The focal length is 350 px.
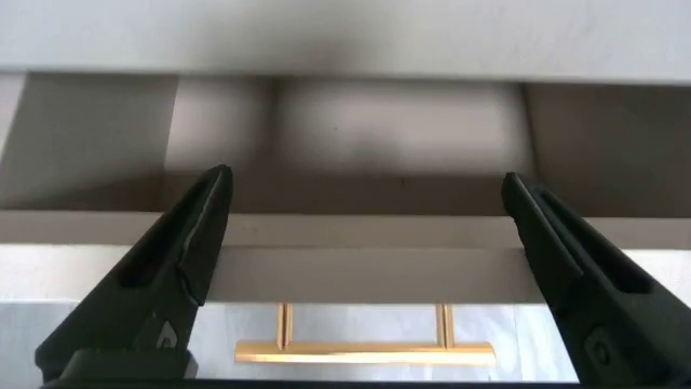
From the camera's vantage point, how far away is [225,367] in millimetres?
563

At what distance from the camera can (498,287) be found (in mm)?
132

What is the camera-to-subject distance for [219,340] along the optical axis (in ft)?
1.907

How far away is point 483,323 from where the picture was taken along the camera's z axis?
0.653m

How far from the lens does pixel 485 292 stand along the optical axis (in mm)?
132

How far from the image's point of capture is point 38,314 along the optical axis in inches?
22.31

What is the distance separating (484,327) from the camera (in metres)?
0.651

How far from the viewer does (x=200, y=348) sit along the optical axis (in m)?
0.560
